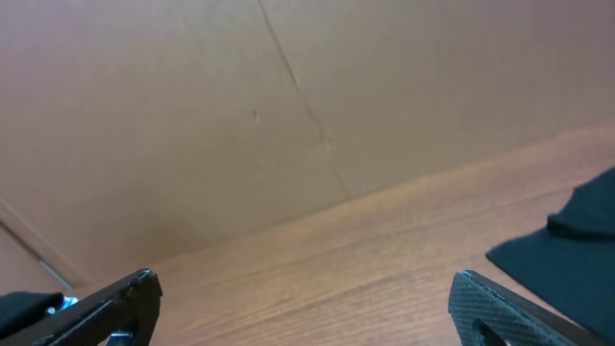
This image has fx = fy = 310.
- Which way should the end effector shift to line up with the black garment near (558, 259), left or right?
- right
- How far ahead of the fingertips is the black garment near (558, 259), measured along the gripper's pointing direction (inches)?
- 7.1 in
